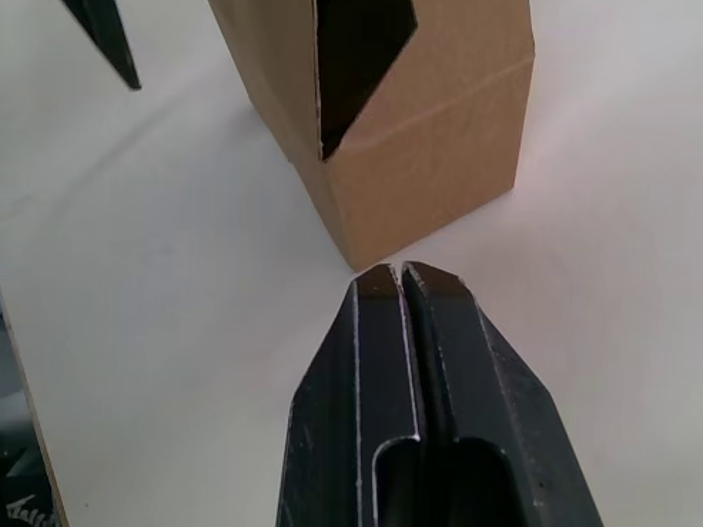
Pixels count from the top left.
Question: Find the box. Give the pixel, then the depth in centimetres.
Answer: (434, 114), 15.4 centimetres

